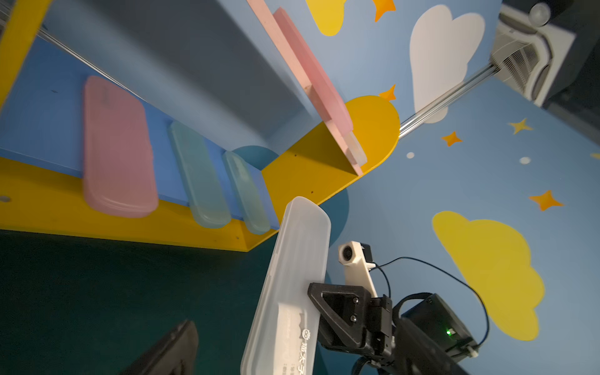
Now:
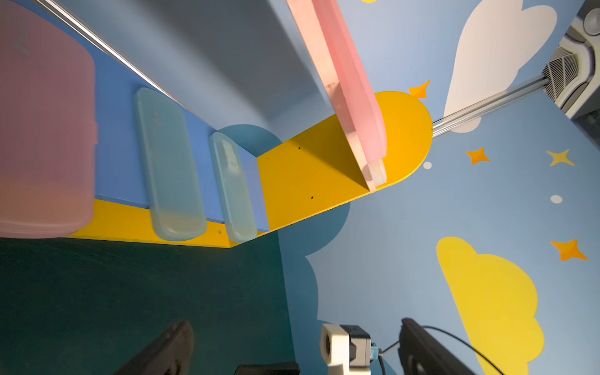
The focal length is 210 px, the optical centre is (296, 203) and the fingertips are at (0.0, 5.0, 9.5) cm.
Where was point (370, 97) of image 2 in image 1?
[332, 88]
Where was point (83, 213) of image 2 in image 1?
[152, 200]
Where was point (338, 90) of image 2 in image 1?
[312, 89]
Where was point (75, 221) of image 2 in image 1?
[148, 205]
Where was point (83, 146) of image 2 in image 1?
[147, 158]
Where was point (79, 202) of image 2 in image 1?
[149, 193]
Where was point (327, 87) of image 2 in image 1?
[305, 89]
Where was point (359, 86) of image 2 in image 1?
[323, 83]
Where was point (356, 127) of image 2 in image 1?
[330, 114]
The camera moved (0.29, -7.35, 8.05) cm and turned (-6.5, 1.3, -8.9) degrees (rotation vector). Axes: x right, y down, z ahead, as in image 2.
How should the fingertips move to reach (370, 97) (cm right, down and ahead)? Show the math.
Match in image 1: (332, 88)
Lens distortion: small, but non-square pixels can throw off triangulation
Depth by eye: about 16.4 cm
Right of the camera: about 5.8 cm
Down from the camera: about -7.7 cm
From the fingertips = (right, down, depth) - fingertips = (5.8, -7.7, 16.4) - (0.0, 5.0, 9.5) = (5.8, -12.7, 6.9) cm
Would the fingertips close on that exact spot? no
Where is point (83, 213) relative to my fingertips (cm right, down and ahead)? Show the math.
Match in image 1: (152, 200)
Lens distortion: small
Without the rotation = (152, 200) rotated by (6.5, -1.3, 8.9) degrees = (147, 152)
Disparity in x = 147 - 83 = 64 px
Pixels from centre = 147 - 296 = -149 px
Depth = (focal length * move right - pixels from centre * move ahead) / disparity = (210 * 0.29 - (-149) * 8.05) / 64 = (60.9 - (-1199.45)) / 64 = 1260.35 / 64 = 19.7 cm
Right of the camera = (x - centre x) * depth / focal length = (83 - 296) * 19.7 / 210 = -20.0 cm
Down from the camera = (y - centre y) * depth / focal length = (213 - 203) * 19.7 / 210 = 0.9 cm
From the fingertips = (right, down, depth) - fingertips = (-20.0, 0.9, 19.7) - (0.0, 5.0, 9.5) = (-20.0, -4.1, 10.2) cm
Would the fingertips close on that exact spot? no
